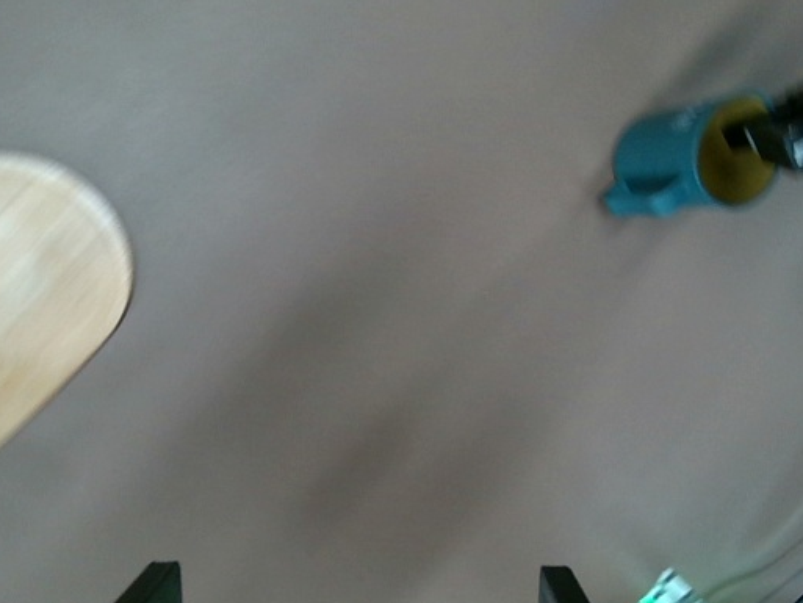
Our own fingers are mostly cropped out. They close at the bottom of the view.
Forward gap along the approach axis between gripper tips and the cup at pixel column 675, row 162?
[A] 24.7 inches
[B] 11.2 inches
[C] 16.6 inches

[B] 11.2 inches

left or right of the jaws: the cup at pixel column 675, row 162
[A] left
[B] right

[B] right

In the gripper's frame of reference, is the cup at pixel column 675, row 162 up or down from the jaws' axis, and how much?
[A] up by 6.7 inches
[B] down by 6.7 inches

[A] up by 6.7 inches

